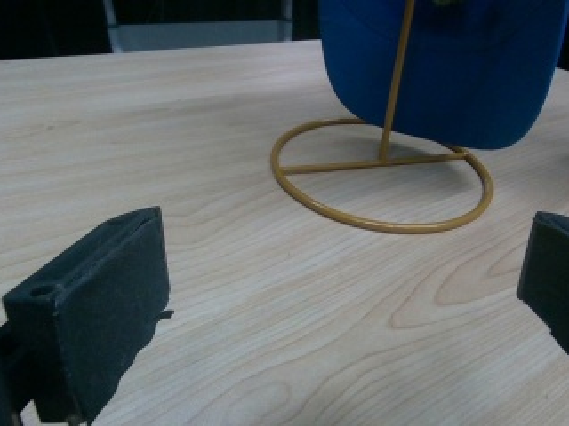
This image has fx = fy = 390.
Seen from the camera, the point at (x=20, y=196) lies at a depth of 235 mm.
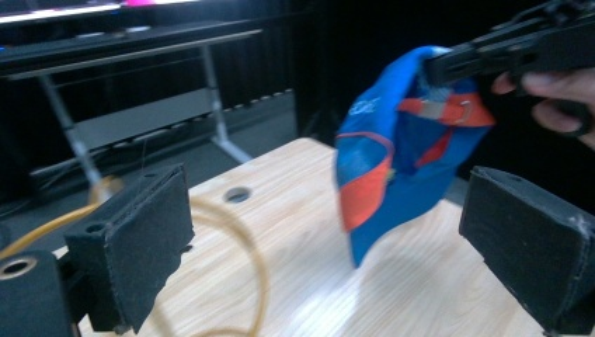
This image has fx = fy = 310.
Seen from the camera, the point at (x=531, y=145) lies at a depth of 1012 mm.
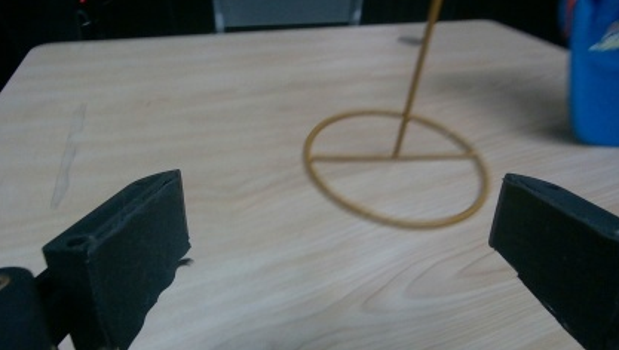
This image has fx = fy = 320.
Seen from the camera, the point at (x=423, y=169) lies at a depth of 279 mm.
